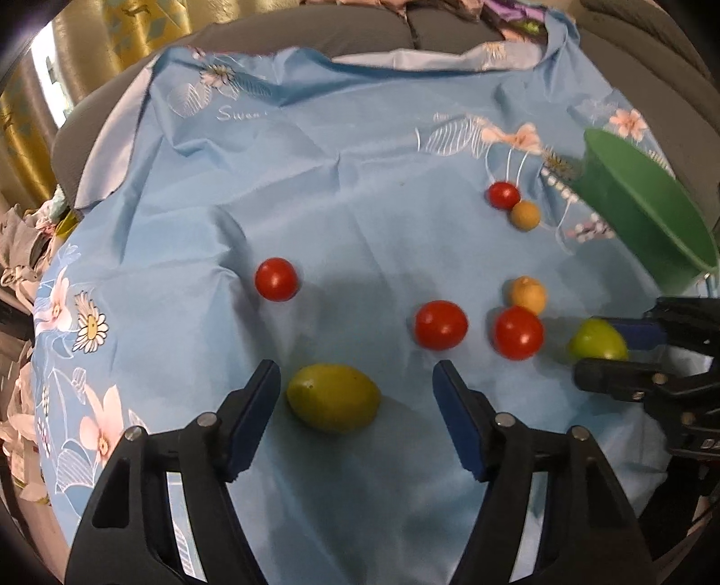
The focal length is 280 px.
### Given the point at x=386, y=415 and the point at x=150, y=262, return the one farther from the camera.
The point at x=150, y=262.

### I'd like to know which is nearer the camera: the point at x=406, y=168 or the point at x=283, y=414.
The point at x=283, y=414.

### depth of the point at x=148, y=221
About 19.6cm.

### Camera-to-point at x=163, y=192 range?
About 24.8cm.

